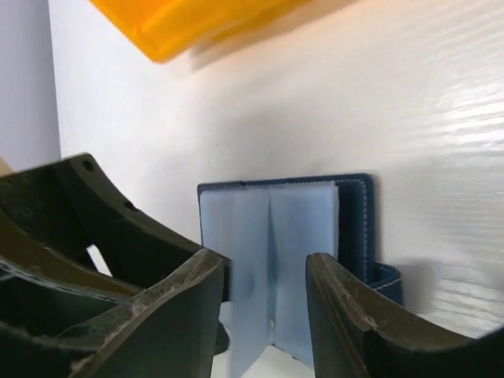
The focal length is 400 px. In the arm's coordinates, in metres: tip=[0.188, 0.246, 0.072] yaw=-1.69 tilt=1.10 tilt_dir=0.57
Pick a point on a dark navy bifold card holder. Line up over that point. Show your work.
Dark navy bifold card holder: pixel (380, 275)
Spot straight below the gripper: (365, 243)
Gap right in the picture ≈ 0.007 m
Gap up in the picture ≈ -0.015 m
Picture right, in the arm's axes = (cos(yaw), sin(yaw)) = (cos(-1.69), sin(-1.69)) = (-0.119, -0.993)
Picture up, in the arm's axes = (-sin(yaw), cos(yaw)) = (0.993, -0.119)
Move = gap right × picture right + gap up × picture up = 0.007 × (-0.119, -0.993) + (-0.015) × (0.993, -0.119) = (-0.016, -0.005) m
Target = tip + move = (0.188, 0.246) + (-0.016, -0.005) = (0.172, 0.241) m
Length of the move = √((-0.016)² + (-0.005)²) = 0.017 m
Lined up already (within 0.02 m)? 0.017 < 0.02, so yes
